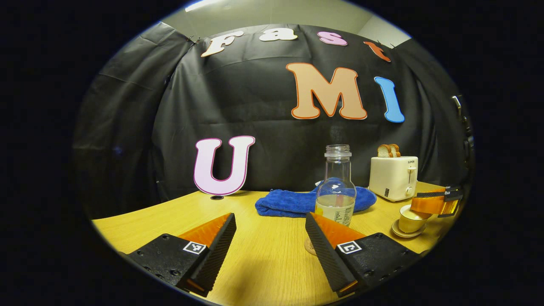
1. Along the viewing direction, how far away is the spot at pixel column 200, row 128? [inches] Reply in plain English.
About 24.0 in from the camera.
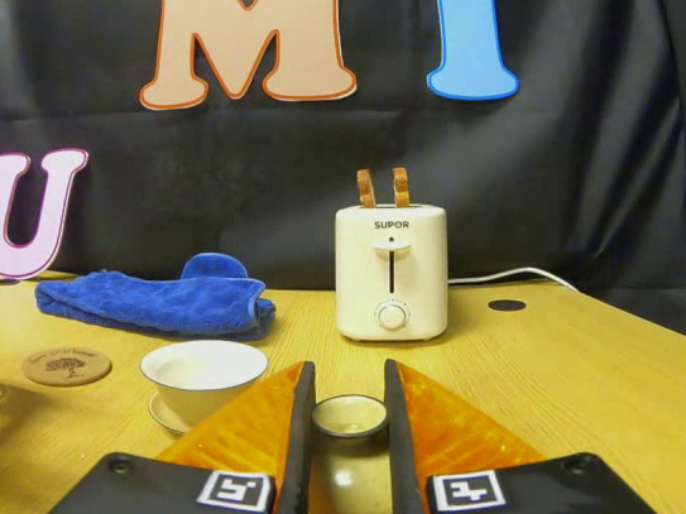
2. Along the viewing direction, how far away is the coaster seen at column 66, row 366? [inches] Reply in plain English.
About 12.8 in from the camera.
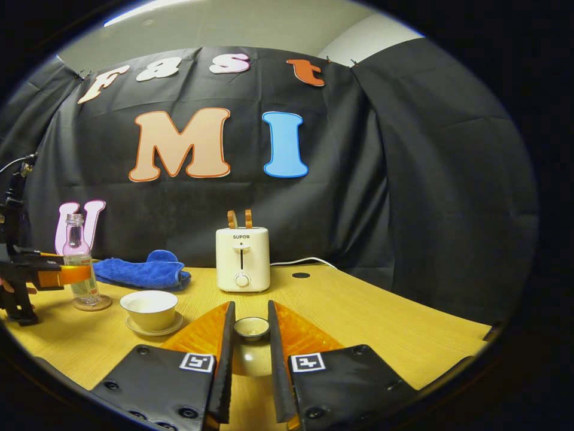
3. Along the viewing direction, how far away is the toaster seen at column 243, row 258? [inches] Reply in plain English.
About 16.2 in from the camera.
